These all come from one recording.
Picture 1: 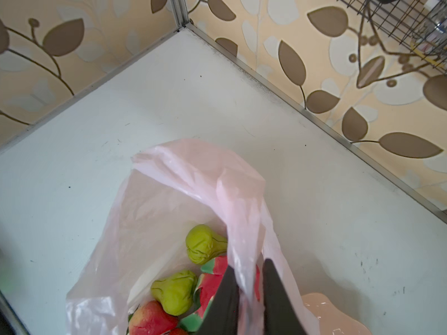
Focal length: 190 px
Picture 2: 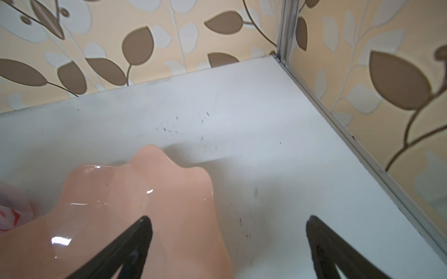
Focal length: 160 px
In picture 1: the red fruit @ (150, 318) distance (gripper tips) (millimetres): 329
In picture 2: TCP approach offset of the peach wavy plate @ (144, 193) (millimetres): 120
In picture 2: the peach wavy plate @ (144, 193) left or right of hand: left
